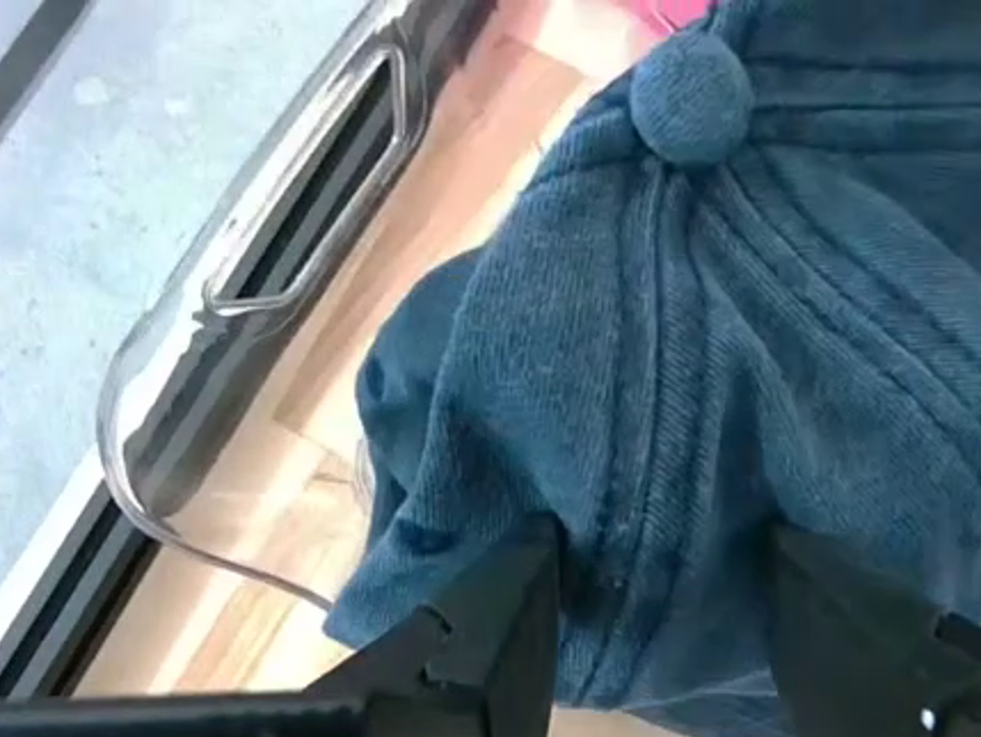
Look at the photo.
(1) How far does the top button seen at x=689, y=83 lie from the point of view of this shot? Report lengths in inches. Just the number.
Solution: 4.0
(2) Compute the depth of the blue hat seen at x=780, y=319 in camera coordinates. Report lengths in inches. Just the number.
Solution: 4.1
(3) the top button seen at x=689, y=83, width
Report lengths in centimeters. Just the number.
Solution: 1.7
